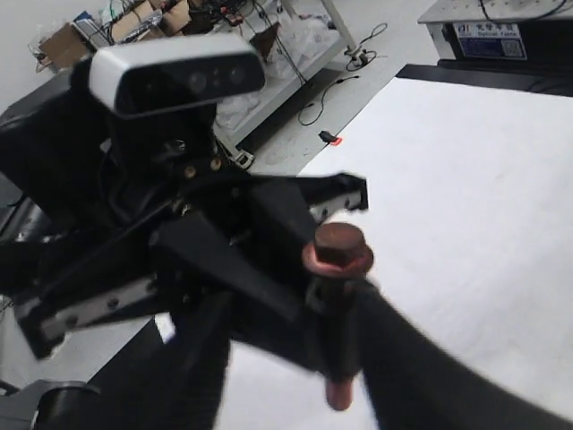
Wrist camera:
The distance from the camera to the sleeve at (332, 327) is 12.2 cm.
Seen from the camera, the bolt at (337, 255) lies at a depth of 11.8 cm.
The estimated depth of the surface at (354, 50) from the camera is 288.1 cm.
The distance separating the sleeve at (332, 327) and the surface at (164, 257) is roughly 6.4 cm.
